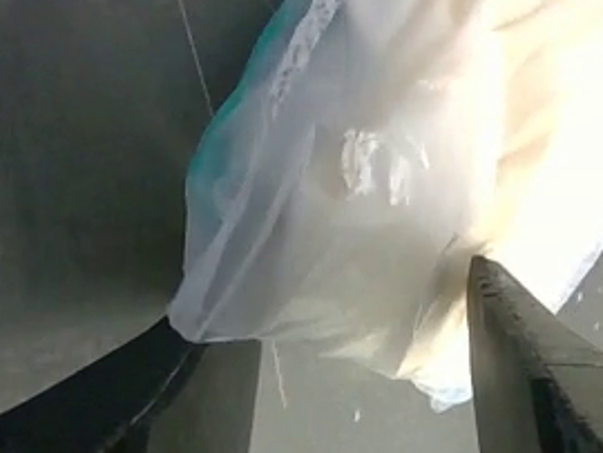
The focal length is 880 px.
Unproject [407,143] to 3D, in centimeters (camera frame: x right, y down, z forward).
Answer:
(1.5, -1.1, 11.9)

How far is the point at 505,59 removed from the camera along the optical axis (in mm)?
124

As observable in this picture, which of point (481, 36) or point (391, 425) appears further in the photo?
point (391, 425)

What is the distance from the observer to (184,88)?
130 millimetres

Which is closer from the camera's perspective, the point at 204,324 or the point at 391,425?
the point at 204,324

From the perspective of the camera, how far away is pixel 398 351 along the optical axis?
13.9 cm

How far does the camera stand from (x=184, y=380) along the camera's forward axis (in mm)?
95

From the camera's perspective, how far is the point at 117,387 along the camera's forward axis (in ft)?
0.308

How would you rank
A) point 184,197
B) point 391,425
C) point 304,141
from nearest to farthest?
point 304,141 < point 184,197 < point 391,425

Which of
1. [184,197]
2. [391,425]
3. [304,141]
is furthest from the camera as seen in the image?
[391,425]

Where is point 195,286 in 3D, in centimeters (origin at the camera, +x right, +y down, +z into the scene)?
(-1.4, 0.8, 11.6)

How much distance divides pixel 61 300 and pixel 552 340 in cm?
7.3

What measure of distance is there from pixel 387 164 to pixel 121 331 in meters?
0.054

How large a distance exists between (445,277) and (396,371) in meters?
0.019

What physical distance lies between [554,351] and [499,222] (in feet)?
0.124

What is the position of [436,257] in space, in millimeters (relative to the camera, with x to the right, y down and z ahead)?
(20, 5, 131)

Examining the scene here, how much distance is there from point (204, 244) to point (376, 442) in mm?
97

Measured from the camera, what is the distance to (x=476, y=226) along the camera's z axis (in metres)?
0.133

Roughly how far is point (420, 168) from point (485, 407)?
3.5 centimetres

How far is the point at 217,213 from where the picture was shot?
0.373 feet

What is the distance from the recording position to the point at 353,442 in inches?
7.58

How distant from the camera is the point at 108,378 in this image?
3.79 inches

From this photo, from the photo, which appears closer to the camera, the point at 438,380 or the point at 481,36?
the point at 481,36
